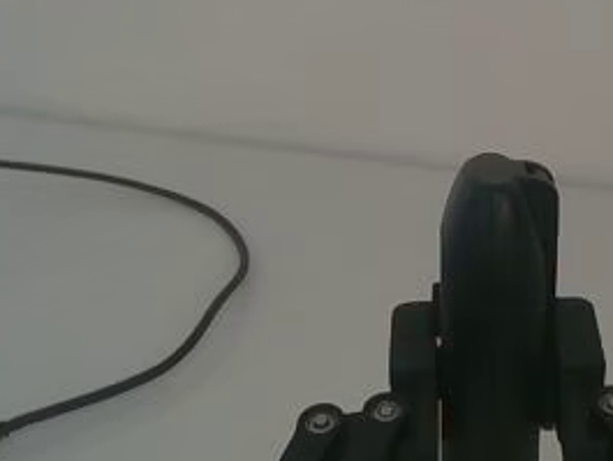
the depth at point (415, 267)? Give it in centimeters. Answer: 53.3
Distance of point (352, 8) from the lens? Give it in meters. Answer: 0.612
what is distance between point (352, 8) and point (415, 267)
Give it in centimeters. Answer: 19.2
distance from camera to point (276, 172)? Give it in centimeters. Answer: 63.5
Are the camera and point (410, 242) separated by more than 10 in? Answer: yes
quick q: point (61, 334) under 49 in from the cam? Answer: yes
